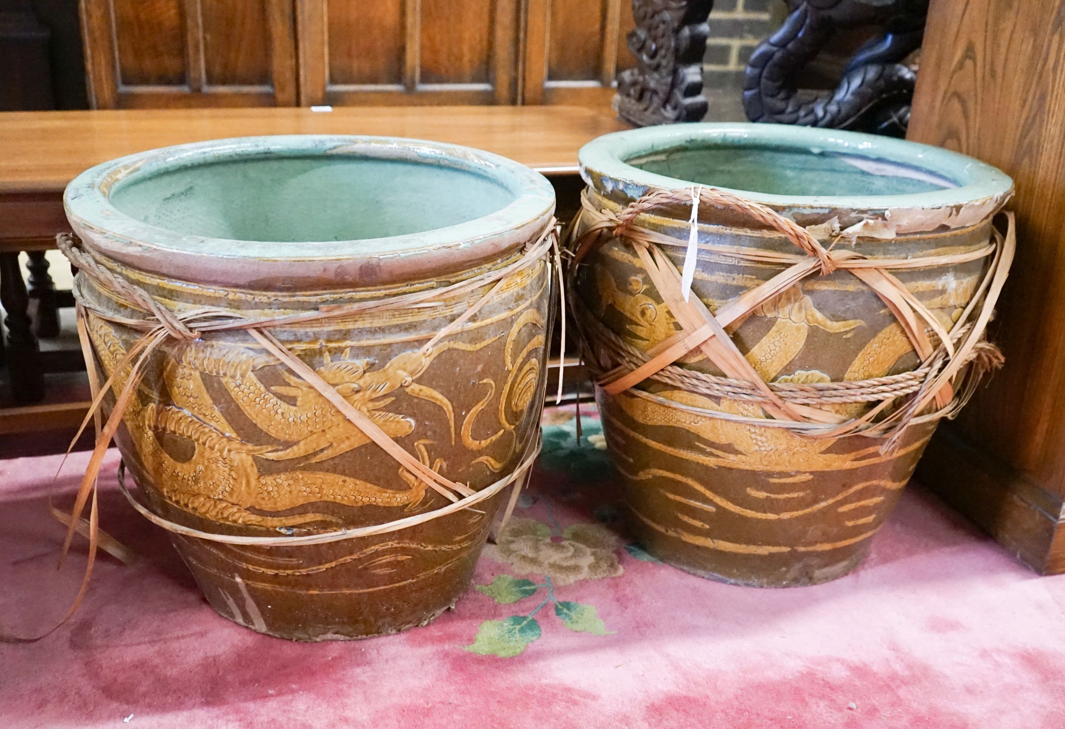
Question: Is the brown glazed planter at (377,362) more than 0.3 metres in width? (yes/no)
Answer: yes

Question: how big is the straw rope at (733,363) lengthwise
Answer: 0.55 metres

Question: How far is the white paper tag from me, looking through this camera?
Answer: 1.73 metres

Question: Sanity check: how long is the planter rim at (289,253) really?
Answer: 0.53 metres

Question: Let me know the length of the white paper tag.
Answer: 0.14 metres

